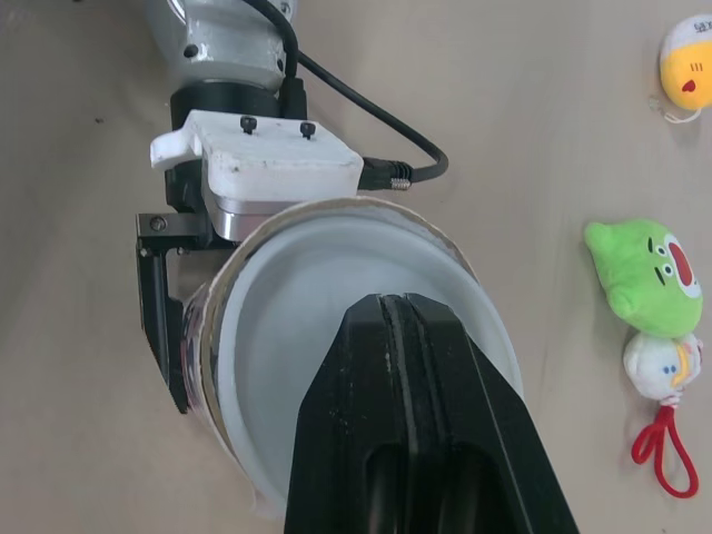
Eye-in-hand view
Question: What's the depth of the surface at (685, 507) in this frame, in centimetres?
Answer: About 37.6 centimetres

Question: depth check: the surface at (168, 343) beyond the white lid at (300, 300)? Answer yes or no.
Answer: Yes

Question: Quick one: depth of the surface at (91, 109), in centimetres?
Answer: About 21.2 centimetres

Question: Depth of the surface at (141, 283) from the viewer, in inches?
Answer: About 7.3 inches

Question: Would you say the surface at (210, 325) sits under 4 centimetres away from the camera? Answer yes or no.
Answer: No

